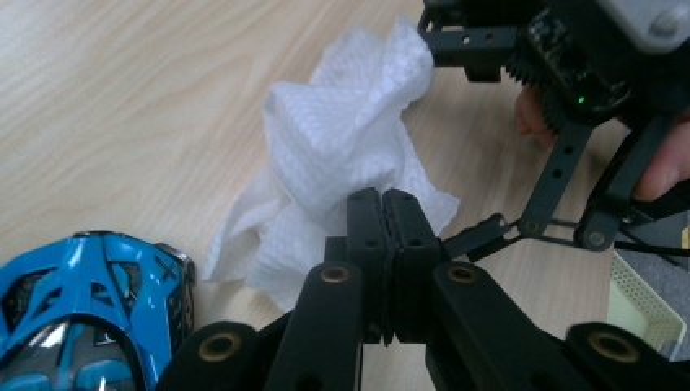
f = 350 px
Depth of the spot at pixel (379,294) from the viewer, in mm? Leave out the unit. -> 82
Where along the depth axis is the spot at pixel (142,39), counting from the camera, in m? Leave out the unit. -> 0.185
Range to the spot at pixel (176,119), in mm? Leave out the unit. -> 172
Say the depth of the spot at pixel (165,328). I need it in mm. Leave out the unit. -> 117
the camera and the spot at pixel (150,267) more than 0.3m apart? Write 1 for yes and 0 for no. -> 0
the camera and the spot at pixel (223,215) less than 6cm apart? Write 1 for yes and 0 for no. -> 0
